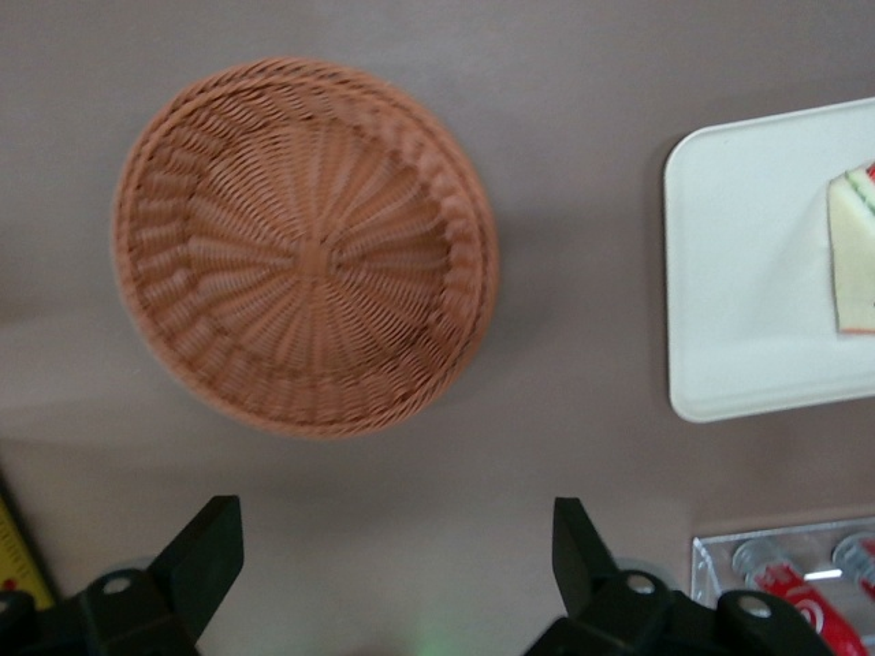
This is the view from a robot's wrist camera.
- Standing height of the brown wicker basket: 61 mm.
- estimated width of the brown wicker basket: 288 mm.
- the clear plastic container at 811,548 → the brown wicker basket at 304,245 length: 610 mm.
